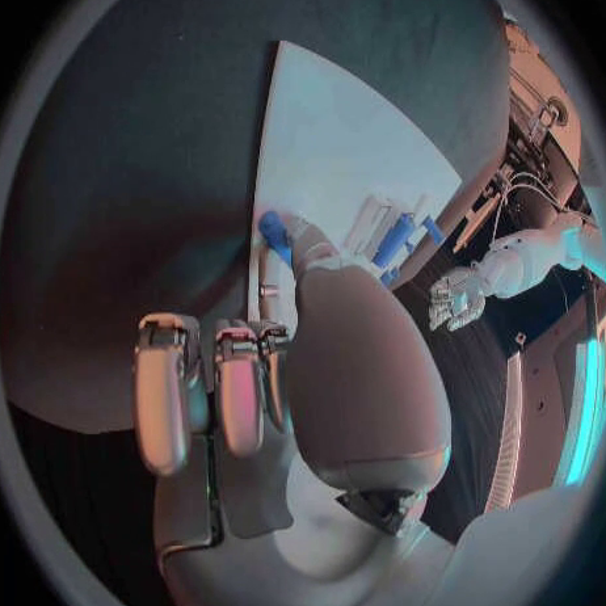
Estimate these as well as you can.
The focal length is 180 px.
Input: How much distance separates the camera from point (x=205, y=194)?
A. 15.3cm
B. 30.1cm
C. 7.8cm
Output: C
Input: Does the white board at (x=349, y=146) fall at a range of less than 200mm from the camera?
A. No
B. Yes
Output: B
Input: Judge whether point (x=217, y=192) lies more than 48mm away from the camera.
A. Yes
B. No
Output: A
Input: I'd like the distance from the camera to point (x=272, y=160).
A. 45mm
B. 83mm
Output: B
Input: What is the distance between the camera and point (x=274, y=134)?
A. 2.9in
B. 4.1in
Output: A
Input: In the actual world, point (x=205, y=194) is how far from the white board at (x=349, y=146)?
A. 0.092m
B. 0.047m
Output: A
